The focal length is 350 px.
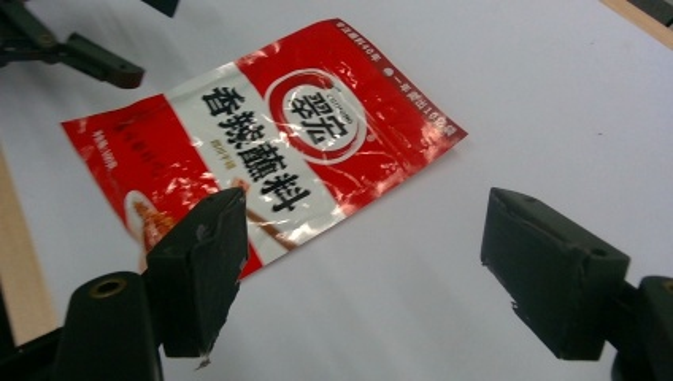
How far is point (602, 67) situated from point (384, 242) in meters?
0.252

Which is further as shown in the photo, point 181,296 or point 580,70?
point 580,70

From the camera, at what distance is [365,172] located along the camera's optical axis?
232mm

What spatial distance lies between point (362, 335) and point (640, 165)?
24.0 centimetres

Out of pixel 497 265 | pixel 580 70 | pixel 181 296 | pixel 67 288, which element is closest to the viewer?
pixel 181 296

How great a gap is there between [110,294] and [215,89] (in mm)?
215

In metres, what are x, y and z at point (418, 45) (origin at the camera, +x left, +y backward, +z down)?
(-0.070, -0.293, -0.123)

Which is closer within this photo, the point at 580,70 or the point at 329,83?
the point at 329,83

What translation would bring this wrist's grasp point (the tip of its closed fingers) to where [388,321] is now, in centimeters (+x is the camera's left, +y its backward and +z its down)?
(-2.1, -8.7, 7.0)

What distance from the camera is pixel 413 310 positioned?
203mm

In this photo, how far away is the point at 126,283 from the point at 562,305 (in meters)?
0.085

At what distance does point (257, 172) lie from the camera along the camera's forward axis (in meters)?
0.223

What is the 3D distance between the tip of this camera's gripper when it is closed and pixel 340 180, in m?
0.117

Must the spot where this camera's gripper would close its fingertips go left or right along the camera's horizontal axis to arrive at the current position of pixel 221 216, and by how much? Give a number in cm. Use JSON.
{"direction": "left", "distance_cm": 3.5}

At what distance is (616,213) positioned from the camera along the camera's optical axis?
0.775ft

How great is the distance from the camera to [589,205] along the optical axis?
238 millimetres

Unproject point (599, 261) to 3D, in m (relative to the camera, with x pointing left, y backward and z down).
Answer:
(-0.048, -0.062, 0.013)

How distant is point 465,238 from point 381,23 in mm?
200

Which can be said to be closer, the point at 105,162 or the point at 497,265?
the point at 497,265

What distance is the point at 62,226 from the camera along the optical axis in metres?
0.213

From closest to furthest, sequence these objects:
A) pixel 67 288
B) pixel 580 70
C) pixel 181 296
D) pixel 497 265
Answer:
pixel 181 296 → pixel 497 265 → pixel 67 288 → pixel 580 70

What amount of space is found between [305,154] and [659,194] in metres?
0.253

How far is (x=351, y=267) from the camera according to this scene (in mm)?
211

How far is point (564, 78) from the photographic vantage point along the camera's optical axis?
0.286 meters

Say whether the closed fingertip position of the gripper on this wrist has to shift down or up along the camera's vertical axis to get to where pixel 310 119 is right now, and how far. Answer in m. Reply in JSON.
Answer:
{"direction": "up", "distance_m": 0.057}

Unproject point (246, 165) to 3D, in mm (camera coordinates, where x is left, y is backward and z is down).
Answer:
(58, -223, -16)

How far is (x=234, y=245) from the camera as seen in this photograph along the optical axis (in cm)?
8.5
